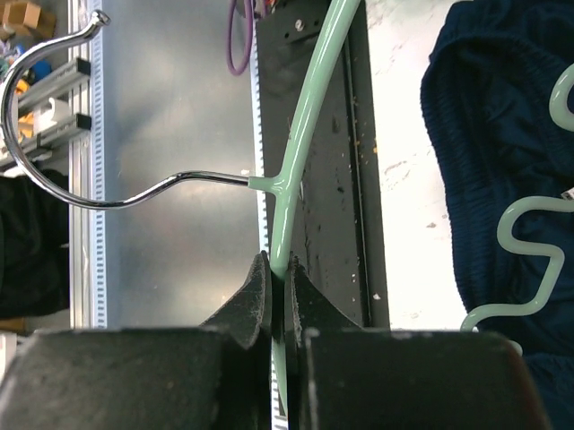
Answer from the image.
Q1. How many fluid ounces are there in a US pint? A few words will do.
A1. 16 fluid ounces

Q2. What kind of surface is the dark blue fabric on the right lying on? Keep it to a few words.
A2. A scuffed white surface

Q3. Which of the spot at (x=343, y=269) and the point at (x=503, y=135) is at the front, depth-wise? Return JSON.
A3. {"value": "point at (x=503, y=135)"}

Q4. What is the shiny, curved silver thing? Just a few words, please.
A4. A metal hanger hook

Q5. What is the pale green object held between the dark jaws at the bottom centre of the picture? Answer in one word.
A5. Hanger

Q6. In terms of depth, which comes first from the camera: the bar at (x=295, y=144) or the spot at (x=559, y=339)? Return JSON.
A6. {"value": "bar at (x=295, y=144)"}

